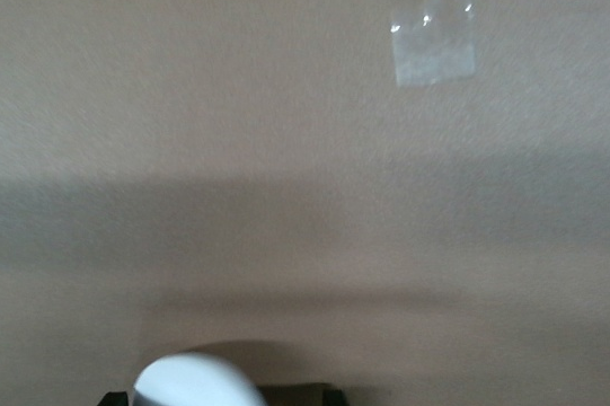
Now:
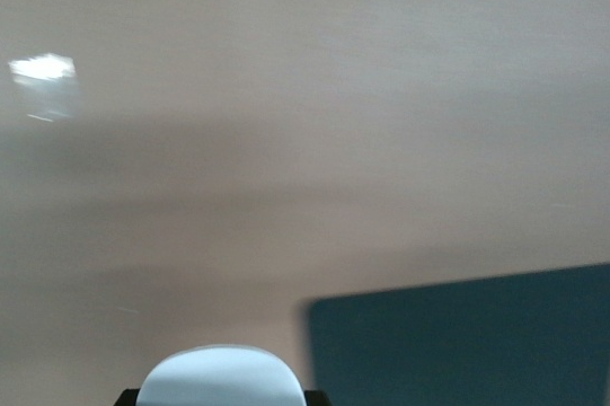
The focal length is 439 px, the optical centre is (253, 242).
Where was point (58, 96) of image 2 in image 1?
[429, 53]
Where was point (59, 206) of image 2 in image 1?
[384, 254]
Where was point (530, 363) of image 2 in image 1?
out of view
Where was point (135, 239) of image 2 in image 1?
[511, 320]
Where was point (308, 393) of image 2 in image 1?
on the gripper
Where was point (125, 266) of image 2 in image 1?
[480, 368]
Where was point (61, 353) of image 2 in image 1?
out of view
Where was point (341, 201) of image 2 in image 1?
out of view
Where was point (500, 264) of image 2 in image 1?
out of view
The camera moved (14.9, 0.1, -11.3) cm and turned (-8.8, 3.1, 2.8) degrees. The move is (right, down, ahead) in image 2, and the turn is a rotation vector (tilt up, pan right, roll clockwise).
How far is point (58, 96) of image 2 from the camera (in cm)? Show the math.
In image 1: (429, 53)
Lens distortion: small
Without the rotation = (429, 53) rotated by (8.8, -3.1, -2.8) degrees = (404, -37)
Shift in x = 404 - 58 = 346 px
Pixels from centre = 404 - 253 = 151 px
Depth = (focal length * move right - pixels from centre * move ahead) / shift = (439 * 14.9 - 151 * (-11.3)) / 346 = (6541.1 - (-1706.3)) / 346 = 8247.4 / 346 = 23.8 cm
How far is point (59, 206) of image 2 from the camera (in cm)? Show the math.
In image 1: (384, 254)
Lens distortion: small
Without the rotation = (384, 254) rotated by (8.8, -3.1, -2.8) degrees = (358, 181)
Shift in x = 358 - 59 = 299 px
Pixels from centre = 358 - 253 = 105 px
Depth = (focal length * move right - pixels from centre * move ahead) / shift = (439 * 14.9 - 105 * (-11.3)) / 299 = (6541.1 - (-1186.5)) / 299 = 7727.6 / 299 = 25.8 cm
